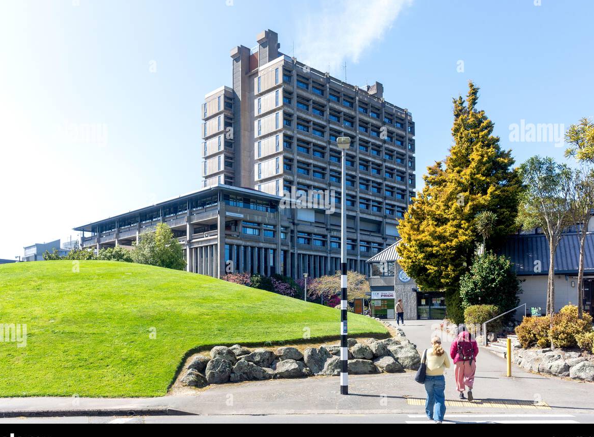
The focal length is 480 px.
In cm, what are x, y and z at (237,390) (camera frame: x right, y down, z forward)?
(-170, 493, 1381)

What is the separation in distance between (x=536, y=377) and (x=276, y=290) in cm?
5315

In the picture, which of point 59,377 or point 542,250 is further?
point 542,250

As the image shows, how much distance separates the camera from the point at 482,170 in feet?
98.5

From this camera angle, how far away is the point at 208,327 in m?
18.4

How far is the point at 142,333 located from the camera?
56.8ft

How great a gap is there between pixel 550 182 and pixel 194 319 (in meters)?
17.4

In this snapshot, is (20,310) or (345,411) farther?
(20,310)

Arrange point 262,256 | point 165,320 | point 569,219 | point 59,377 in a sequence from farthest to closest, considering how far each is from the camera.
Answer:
1. point 262,256
2. point 569,219
3. point 165,320
4. point 59,377

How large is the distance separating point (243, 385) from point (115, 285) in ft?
37.1

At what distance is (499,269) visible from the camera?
26731 millimetres

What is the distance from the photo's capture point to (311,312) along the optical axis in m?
23.6

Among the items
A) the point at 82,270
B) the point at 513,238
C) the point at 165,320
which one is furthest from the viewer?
the point at 513,238

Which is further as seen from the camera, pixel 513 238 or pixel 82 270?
pixel 513 238

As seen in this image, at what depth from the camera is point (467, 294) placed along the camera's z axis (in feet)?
88.7

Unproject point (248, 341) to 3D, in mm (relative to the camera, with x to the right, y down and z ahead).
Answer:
(-1736, 4359, 17053)

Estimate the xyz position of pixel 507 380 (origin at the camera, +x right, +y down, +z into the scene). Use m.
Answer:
(6.68, 5.14, 15.07)

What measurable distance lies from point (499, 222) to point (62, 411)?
2626 centimetres

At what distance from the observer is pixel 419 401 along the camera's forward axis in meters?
12.4

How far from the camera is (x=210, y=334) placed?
17601mm

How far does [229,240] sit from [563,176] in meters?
50.3

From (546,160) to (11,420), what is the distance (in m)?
23.1

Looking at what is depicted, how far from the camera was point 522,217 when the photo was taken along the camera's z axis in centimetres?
2621
